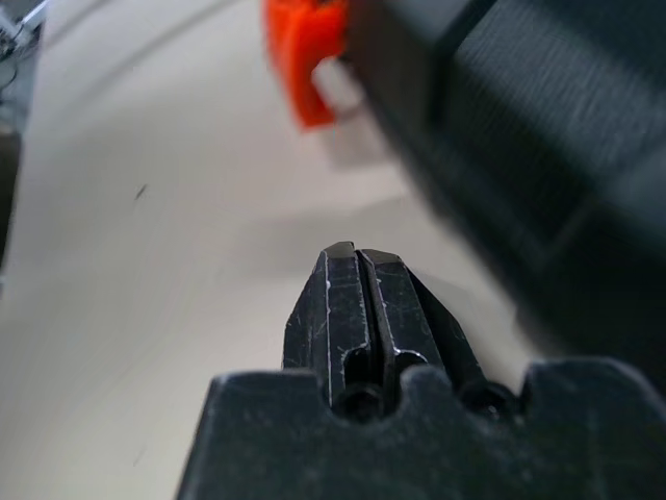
### Estimate how far from the lens the latch at column 303, row 52 is. Give it in metres.
0.098

### Tell me the distance from the camera to pixel column 420, row 304. Give it in metres.
0.077

### What's the range from the camera to pixel column 298, row 358? Give it in metres.
0.068

### Depth to pixel column 611, row 90, please. Give it in metres.
0.063

### How far is it from pixel column 566, row 228 over to the latch at column 303, row 52? Give it in metres.
0.070

